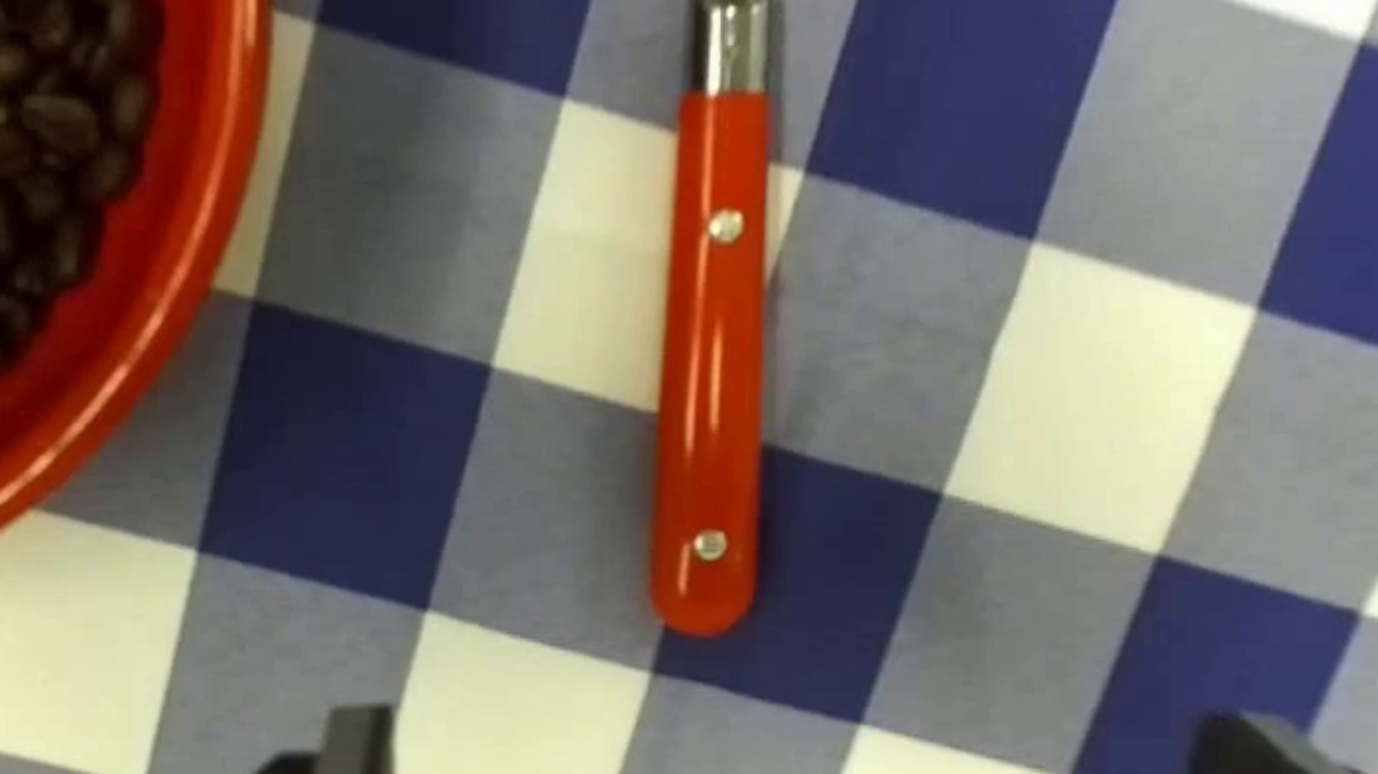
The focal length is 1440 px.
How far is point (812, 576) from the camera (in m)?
0.25
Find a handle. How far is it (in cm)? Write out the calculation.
Location: (723, 130)
Edges: (699, 635), (725, 96)
Size in the image = sqrt((725 - 699)**2 + (635 - 96)**2) = 540 px
Actual size ~ 8.6 cm
Depth = focal length * actual size / size in the image = 1440 * 8.6 / 540 = 22.9 cm
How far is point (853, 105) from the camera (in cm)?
23.1
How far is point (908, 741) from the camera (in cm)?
26.0
